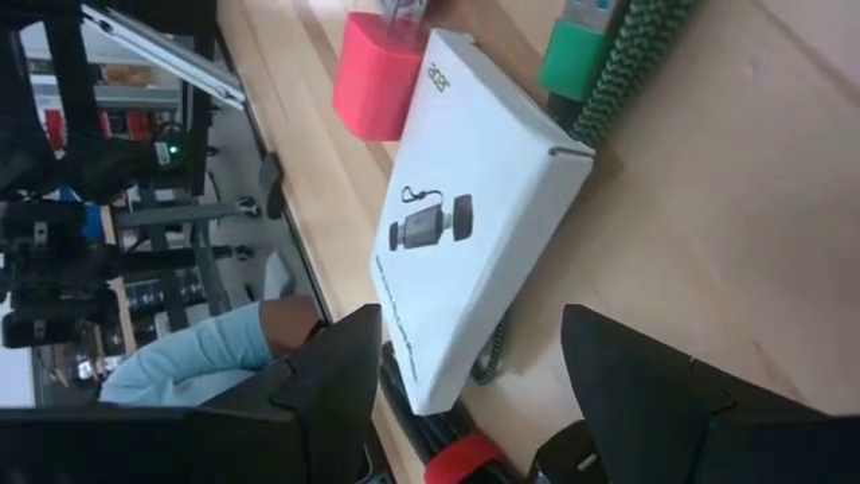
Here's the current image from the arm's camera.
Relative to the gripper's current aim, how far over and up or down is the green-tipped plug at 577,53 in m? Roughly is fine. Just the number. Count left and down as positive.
[-0.03, -0.06]
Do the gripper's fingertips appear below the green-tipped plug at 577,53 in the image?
yes
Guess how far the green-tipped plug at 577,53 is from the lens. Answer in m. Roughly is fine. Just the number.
0.11
